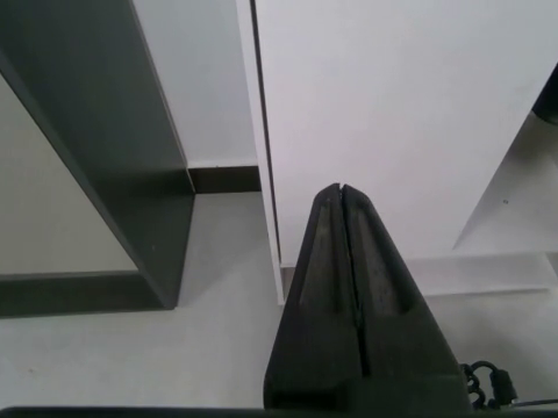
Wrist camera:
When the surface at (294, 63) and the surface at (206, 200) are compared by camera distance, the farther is the surface at (206, 200).
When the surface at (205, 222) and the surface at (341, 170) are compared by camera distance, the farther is the surface at (205, 222).
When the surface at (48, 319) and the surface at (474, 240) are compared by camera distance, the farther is the surface at (48, 319).
